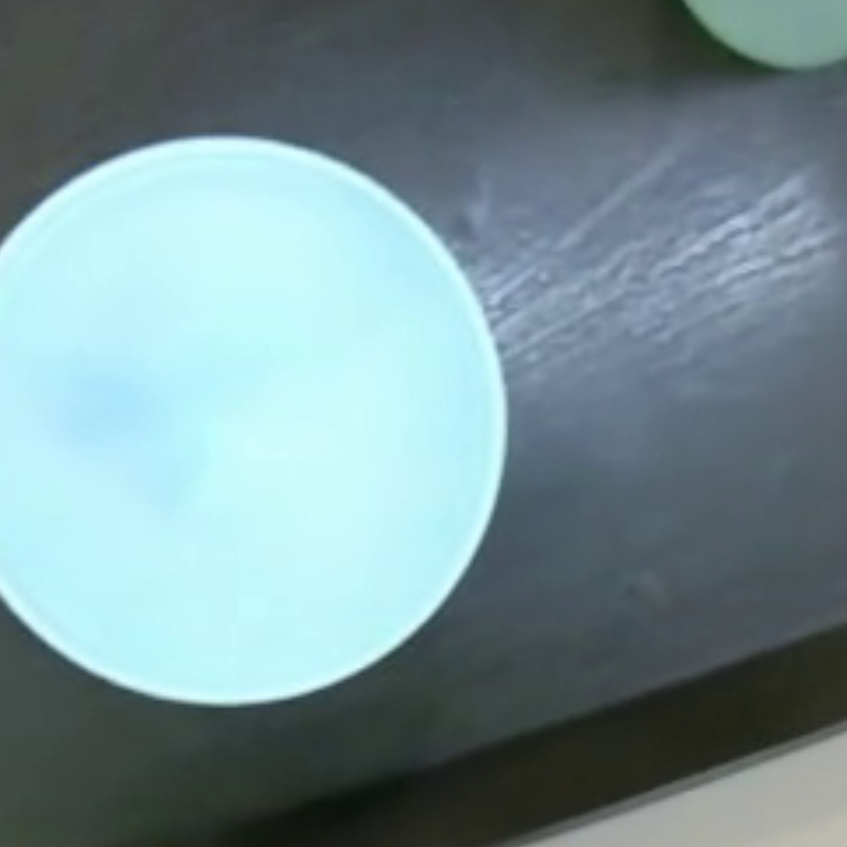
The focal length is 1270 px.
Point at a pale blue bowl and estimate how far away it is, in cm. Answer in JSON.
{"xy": [222, 414], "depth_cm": 25.6}
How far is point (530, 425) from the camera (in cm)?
32.2
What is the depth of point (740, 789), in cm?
35.4
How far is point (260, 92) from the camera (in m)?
0.30
